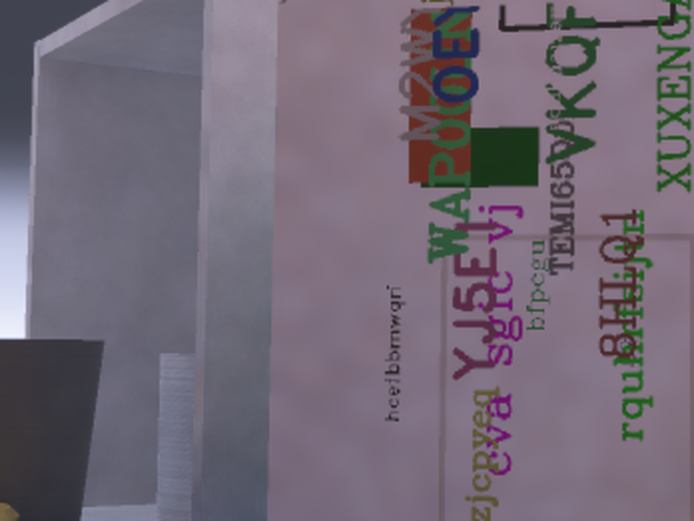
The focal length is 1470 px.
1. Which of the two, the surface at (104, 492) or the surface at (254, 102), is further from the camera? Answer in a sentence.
Of the two, the surface at (104, 492) and the surface at (254, 102), the farther is the surface at (104, 492).
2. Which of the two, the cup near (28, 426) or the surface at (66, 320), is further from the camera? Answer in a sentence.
Of the two, the cup near (28, 426) and the surface at (66, 320), the farther is the surface at (66, 320).
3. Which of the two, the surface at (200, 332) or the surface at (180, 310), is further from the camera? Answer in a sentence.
Of the two, the surface at (200, 332) and the surface at (180, 310), the farther is the surface at (180, 310).
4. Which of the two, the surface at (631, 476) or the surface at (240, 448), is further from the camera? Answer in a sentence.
Of the two, the surface at (631, 476) and the surface at (240, 448), the farther is the surface at (240, 448).
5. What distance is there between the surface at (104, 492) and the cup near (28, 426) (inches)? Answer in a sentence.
The straight-line distance between the surface at (104, 492) and the cup near (28, 426) is 7.9 in.
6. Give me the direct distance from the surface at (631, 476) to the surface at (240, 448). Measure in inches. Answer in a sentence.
The straight-line distance between the surface at (631, 476) and the surface at (240, 448) is 12.0 in.
